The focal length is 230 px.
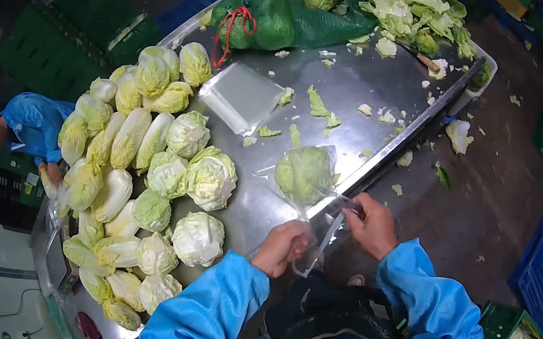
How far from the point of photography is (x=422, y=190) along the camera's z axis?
1.139m

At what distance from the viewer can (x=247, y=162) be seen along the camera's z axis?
0.641 metres

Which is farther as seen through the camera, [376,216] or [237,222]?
[237,222]

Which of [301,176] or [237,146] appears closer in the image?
[301,176]

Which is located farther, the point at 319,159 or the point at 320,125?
the point at 320,125

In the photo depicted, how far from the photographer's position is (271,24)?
24.12 inches

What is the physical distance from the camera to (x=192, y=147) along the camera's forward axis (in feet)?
1.983

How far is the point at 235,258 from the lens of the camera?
34.1 centimetres

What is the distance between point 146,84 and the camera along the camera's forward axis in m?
0.636

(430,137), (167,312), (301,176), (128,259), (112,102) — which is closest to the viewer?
(167,312)

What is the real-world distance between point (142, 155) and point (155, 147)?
0.054 metres

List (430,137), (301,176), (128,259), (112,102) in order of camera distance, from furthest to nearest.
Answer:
1. (430,137)
2. (112,102)
3. (128,259)
4. (301,176)

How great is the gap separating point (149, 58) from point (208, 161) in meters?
0.508

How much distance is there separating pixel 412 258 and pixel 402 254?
0.77 inches

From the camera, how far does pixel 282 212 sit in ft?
1.854

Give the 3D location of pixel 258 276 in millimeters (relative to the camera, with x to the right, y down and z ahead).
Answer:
(-22, 163, 320)

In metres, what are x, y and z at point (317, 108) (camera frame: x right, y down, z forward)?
(0.128, -0.172, 0.616)

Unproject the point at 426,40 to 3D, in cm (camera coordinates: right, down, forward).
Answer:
(54.4, -48.6, 58.7)

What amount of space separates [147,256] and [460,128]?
1.755m

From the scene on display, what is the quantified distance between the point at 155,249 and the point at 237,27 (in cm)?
72.9

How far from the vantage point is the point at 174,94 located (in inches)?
26.86

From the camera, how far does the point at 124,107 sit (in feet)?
2.152

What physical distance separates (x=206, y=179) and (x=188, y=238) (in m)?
0.144
